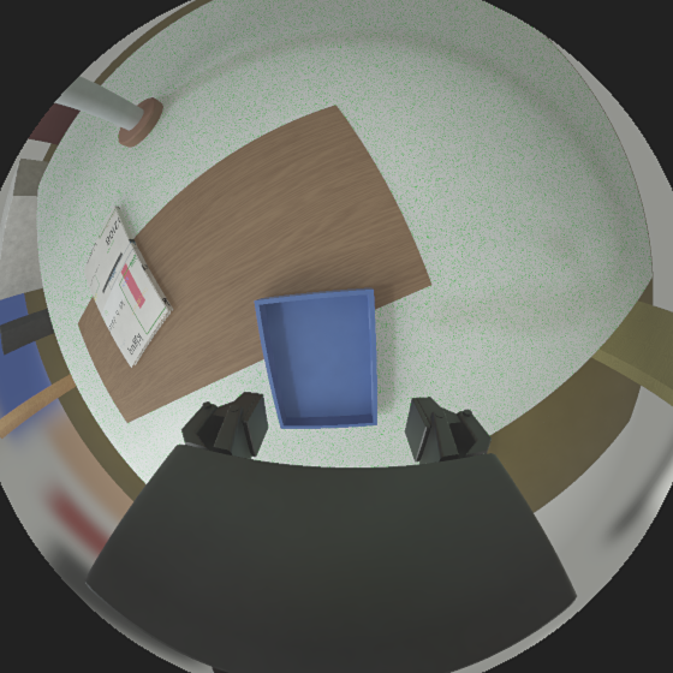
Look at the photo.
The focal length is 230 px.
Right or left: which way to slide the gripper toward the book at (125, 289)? Left
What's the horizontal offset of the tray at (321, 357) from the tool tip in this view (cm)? Left 1.9 centimeters
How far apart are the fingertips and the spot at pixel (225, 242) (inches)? Approximately 8.2 inches
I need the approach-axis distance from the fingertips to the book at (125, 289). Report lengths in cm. Approximately 12.1 centimeters
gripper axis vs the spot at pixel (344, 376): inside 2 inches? Yep
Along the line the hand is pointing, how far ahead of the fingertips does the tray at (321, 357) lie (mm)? Approximately 125 millimeters
